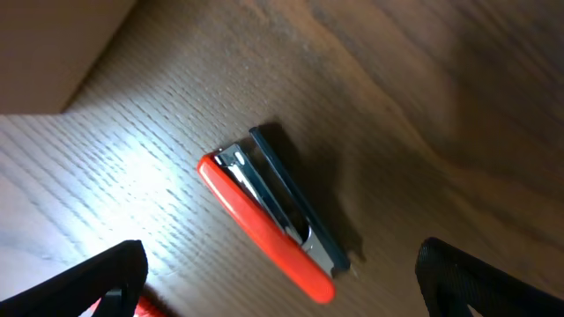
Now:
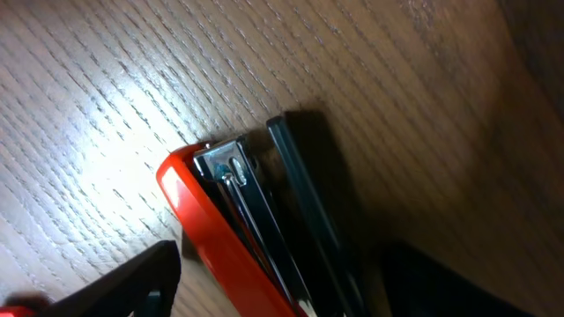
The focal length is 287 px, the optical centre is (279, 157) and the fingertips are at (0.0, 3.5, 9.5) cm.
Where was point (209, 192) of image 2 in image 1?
[225, 172]
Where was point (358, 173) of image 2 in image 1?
[303, 152]
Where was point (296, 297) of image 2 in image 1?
[282, 223]
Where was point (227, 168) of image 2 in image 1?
[233, 158]
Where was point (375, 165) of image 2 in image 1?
[312, 146]
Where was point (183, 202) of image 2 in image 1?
[213, 179]
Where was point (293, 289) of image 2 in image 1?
[279, 218]
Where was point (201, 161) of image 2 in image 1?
[219, 157]
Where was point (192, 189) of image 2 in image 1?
[217, 171]
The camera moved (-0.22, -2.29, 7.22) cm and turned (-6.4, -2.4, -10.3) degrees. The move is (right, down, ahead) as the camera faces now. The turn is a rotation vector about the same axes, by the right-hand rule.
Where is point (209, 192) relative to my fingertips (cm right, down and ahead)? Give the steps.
Match in image 1: (225, 172)
Lens distortion: small
Corrected for the turn = (225, 172) rotated by (6.4, 2.4, 10.3) degrees = (238, 131)
Parallax in y = 131 − 192 = -61 px
Pixels from centre = 131 − 157 = -26 px
Depth = (focal length × move down − pixels from centre × move ahead) / parallax = (287 × (-2.29) − (-26) × 7.22) / (-61) = (-657.23 − (-187.72)) / (-61) = -469.51 / (-61) = 7.7 cm
Right of the camera = (x − centre x) × depth / focal length = (209 − 279) × 7.7 / 287 = -1.9 cm
Down from the camera = (y − centre y) × depth / focal length = (192 − 157) × 7.7 / 287 = 0.9 cm
From the fingertips = (right, down, depth) − fingertips = (-1.9, 0.9, 7.7) − (0.0, 3.5, 9.5) = (-1.9, -2.6, -1.8) cm
Between the fingers? no
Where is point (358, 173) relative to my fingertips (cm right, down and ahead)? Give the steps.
Match in image 1: (303, 152)
Lens distortion: small
Corrected for the turn = (303, 152) rotated by (6.4, 2.4, 10.3) degrees = (319, 125)
Parallax in y = 125 − 173 = -48 px
Pixels from centre = 125 − 157 = -32 px
Depth = (focal length × move down − pixels from centre × move ahead) / parallax = (287 × (-2.29) − (-32) × 7.22) / (-48) = (-657.23 − (-231.04)) / (-48) = -426.19 / (-48) = 8.9 cm
Right of the camera = (x − centre x) × depth / focal length = (358 − 279) × 8.9 / 287 = 2.4 cm
Down from the camera = (y − centre y) × depth / focal length = (173 − 157) × 8.9 / 287 = 0.5 cm
From the fingertips = (right, down, depth) − fingertips = (2.4, 0.5, 8.9) − (0.0, 3.5, 9.5) = (2.4, -3.0, -0.6) cm
Between the fingers? no
